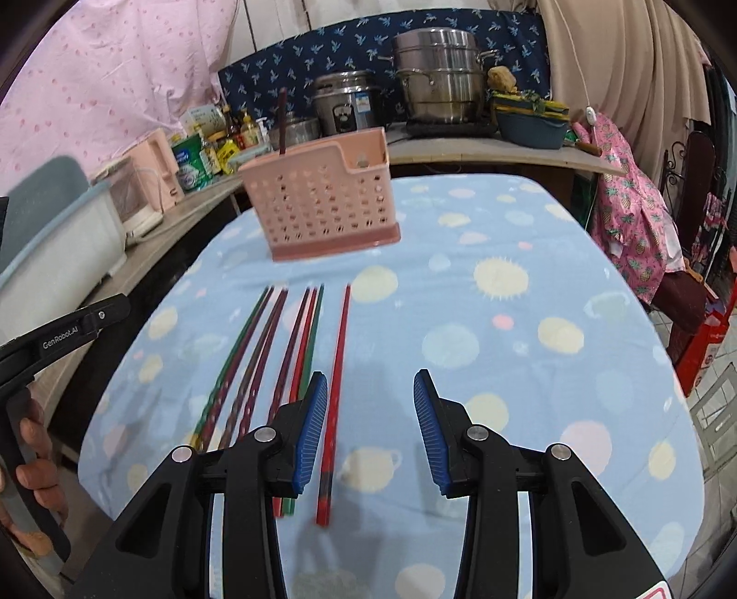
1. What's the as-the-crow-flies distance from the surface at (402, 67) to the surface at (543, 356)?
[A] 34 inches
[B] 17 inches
[A]
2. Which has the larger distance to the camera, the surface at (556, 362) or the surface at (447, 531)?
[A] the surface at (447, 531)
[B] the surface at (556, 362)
[B]
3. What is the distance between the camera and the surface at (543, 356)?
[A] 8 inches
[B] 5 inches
[A]
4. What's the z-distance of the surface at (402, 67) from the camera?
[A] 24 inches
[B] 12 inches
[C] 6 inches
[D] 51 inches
[A]
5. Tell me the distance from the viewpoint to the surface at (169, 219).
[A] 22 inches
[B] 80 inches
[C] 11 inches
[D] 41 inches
[A]
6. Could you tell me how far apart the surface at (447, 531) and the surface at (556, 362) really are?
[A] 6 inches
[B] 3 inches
[A]
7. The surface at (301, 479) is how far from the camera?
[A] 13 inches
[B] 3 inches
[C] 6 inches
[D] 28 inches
[B]
